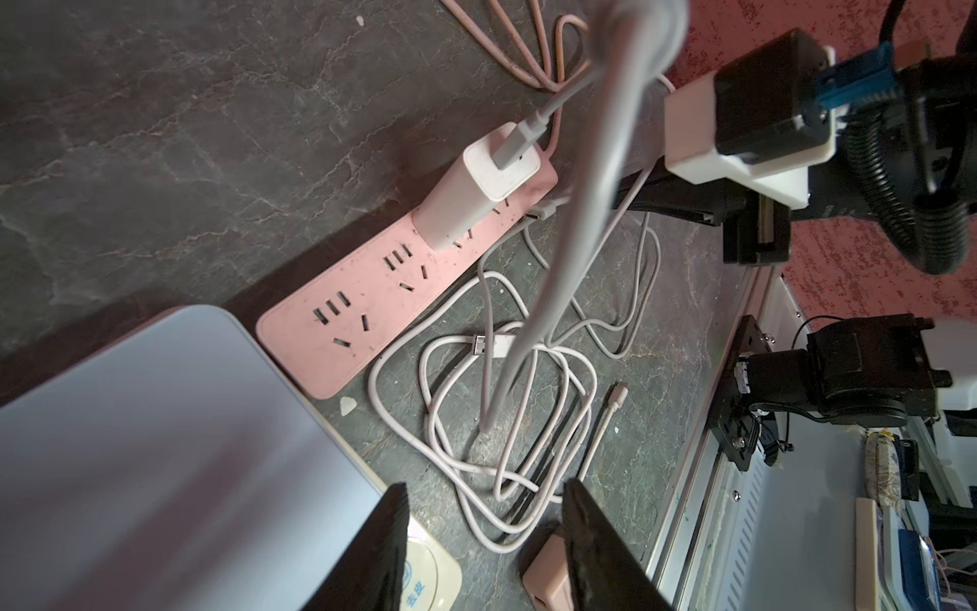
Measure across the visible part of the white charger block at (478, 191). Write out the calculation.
True span ≈ 2.5 cm
Opposite edges: (453, 162), (493, 208)
Apparent span = √((493 − 453)² + (208 − 162)²) = 61 px
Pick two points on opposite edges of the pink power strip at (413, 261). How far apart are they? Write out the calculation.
True span ≈ 4.4 cm
Opposite edges: (384, 230), (442, 292)
Apparent span = √((442 − 384)² + (292 − 230)²) = 85 px
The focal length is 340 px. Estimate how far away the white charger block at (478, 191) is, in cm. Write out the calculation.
Depth = focal length × true span / apparent span = 340 × 2.5 / 61 = 13.9 cm
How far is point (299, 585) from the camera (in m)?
0.12
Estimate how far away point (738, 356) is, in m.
0.42
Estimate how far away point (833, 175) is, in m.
0.17
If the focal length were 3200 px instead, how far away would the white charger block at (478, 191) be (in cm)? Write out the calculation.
Depth = focal length × true span / apparent span = 3200 × 2.5 / 61 = 131.1 cm
